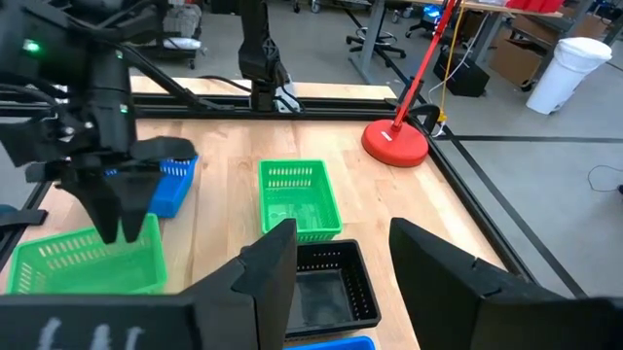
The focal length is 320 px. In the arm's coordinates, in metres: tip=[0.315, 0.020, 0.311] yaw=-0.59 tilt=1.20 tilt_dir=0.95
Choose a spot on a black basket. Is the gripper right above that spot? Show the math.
Black basket: at (326, 286)
Where the gripper would land: below the image
Offset right in the image ≈ 0.034 m
Offset up in the image ≈ 0.151 m
Image right, in the arm's axes = (cos(yaw), sin(yaw)) = (cos(-0.59), sin(-0.59)) = (0.831, -0.556)
Image up, in the arm's axes = (-sin(yaw), cos(yaw)) = (0.556, 0.831)
Move = offset right × image right + offset up × image up = 0.034 × (0.831, -0.556) + 0.151 × (0.556, 0.831) = (0.112, 0.107) m
Target = tip + move = (0.315, 0.020) + (0.112, 0.107) = (0.427, 0.127) m
Length of the move = √(0.112² + 0.107²) = 0.155 m
Lined up (within 0.02 m)? 0.155 ≥ 0.02, so no
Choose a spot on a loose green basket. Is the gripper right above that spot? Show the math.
Loose green basket: at (89, 262)
Where the gripper would land: below the image
Offset right in the image ≈ -0.282 m
Offset up in the image ≈ 0.159 m
Image right, in the arm's axes = (cos(yaw), sin(yaw)) = (cos(-0.59), sin(-0.59)) = (0.831, -0.556)
Image up, in the arm's axes = (-sin(yaw), cos(yaw)) = (0.556, 0.831)
Move = offset right × image right + offset up × image up = -0.282 × (0.831, -0.556) + 0.159 × (0.556, 0.831) = (-0.146, 0.289) m
Target = tip + move = (0.315, 0.020) + (-0.146, 0.289) = (0.169, 0.309) m
Length of the move = √((-0.146)² + 0.289²) = 0.324 m
Lined up (within 0.02 m)? 0.324 ≥ 0.02, so no
